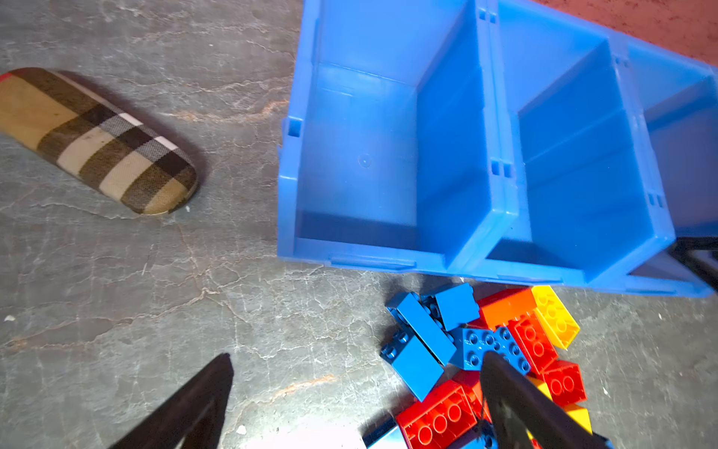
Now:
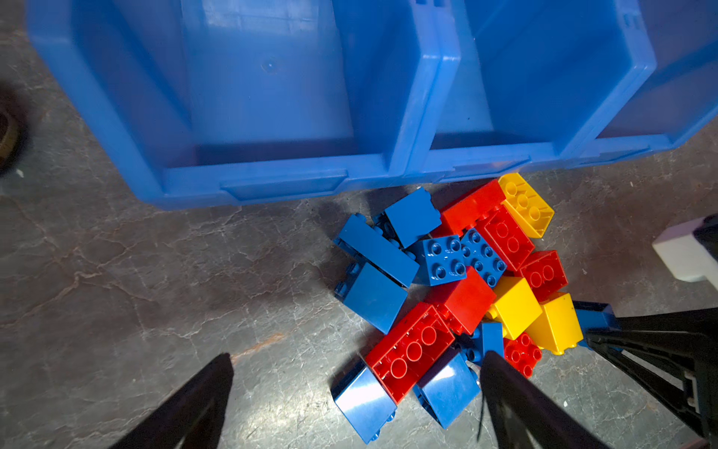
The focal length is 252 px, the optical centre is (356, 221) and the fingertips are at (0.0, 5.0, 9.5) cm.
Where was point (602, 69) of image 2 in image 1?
[629, 229]
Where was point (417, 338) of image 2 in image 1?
[444, 413]
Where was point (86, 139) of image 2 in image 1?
[232, 192]
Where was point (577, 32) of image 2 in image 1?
[611, 193]
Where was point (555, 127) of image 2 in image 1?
[586, 259]
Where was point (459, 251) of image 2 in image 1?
[491, 345]
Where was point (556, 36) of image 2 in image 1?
[594, 189]
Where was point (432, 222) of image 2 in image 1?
[472, 314]
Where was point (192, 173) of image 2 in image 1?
[313, 244]
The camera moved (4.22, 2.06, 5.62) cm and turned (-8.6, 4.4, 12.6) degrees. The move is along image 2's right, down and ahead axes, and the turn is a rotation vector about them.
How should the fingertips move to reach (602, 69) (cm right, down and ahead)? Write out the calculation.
Match in image 1: (629, 229)
Lens distortion: small, but non-square pixels can throw off triangulation
Estimated depth ≈ 17.3 cm
Right of the camera ≈ 17.0 cm
Down from the camera ≈ -9.8 cm
Offset = (right, down, depth) - fingertips = (17.0, -9.8, 17.3) - (0.0, 5.0, 9.5) = (17.0, -14.8, 7.8) cm
Between the fingers? no
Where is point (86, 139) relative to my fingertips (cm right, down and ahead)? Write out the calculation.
Match in image 1: (232, 192)
Lens distortion: small
With the camera's turn undone = (232, 192) rotated by (8.6, -4.4, -12.6) degrees = (196, 183)
Disparity in x = 196 - 86 = 110 px
Pixels from centre = 196 - 356 = -160 px
Depth = (focal length × move right - pixels from centre × move ahead) / disparity = (252 × 4.22 - (-160) × 5.62) / 110 = (1063.44 - (-899.2)) / 110 = 1962.64 / 110 = 17.8 cm
Right of the camera ≈ -19.1 cm
Down from the camera ≈ -5.5 cm
Offset = (right, down, depth) - fingertips = (-19.1, -5.5, 17.8) - (0.0, 5.0, 9.5) = (-19.1, -10.5, 8.3) cm
Between the fingers? no
